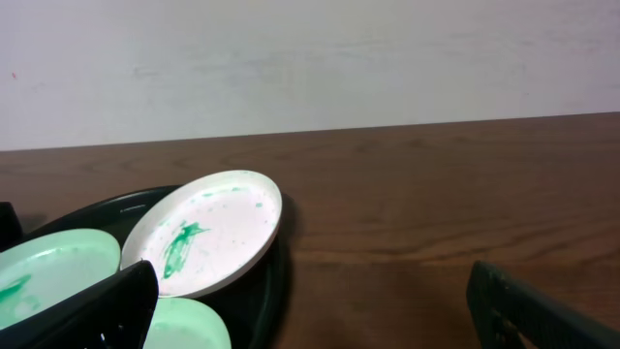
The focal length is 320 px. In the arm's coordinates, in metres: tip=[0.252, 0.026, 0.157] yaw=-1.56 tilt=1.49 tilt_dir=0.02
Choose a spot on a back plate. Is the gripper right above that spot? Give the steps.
Back plate: pixel (209, 233)
Going straight down, the gripper lands: below the picture
Gap right in the picture ≈ -0.133 m
Gap up in the picture ≈ 0.210 m
Picture right, in the arm's axes = (cos(yaw), sin(yaw)) = (cos(-1.56), sin(-1.56)) = (0.011, -1.000)
Picture up, in the arm's axes = (-sin(yaw), cos(yaw)) = (1.000, 0.011)
Move = gap right · picture right + gap up · picture up = -0.133 · (0.011, -1.000) + 0.210 · (1.000, 0.011) = (0.209, 0.135) m
Target = tip + move = (0.252, 0.026) + (0.209, 0.135) = (0.461, 0.161) m
Distance to move = √(0.209² + 0.135²) = 0.249 m
Lined up (within 0.02 m)? 0.249 ≥ 0.02, so no
